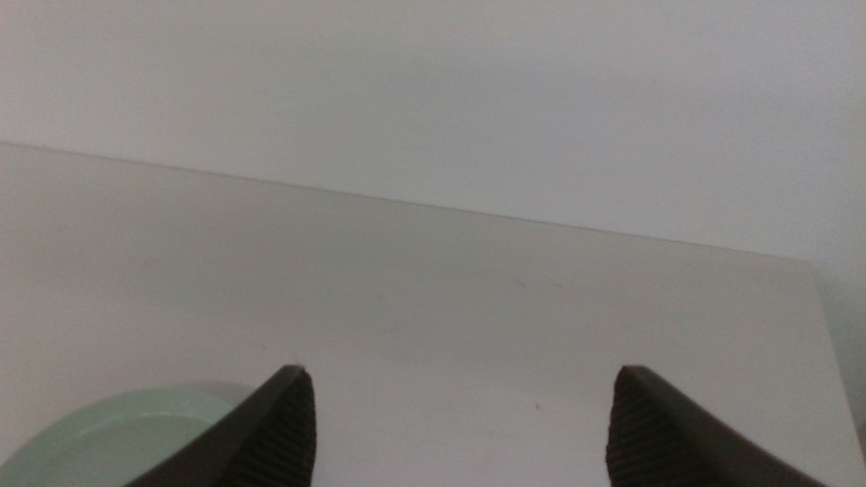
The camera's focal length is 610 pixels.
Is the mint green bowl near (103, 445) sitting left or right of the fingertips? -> I'm going with left.
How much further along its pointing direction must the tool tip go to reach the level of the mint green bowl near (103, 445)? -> The mint green bowl near (103, 445) is 26.1 cm ahead.
